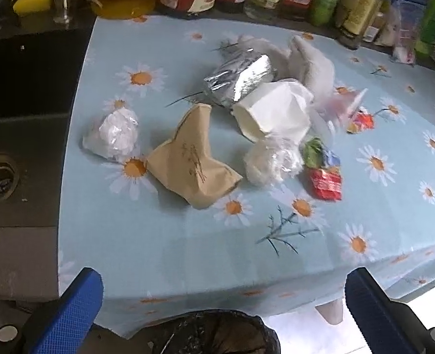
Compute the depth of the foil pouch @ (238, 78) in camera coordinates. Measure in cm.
roughly 32.1 centimetres
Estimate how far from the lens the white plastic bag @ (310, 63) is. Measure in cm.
roughly 32.7 centimetres
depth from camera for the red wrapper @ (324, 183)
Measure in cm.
roughly 30.9 centimetres
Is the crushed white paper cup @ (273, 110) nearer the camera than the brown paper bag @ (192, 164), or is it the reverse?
the brown paper bag
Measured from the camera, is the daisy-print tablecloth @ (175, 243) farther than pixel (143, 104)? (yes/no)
no
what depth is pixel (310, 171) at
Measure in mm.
roughly 315 millimetres
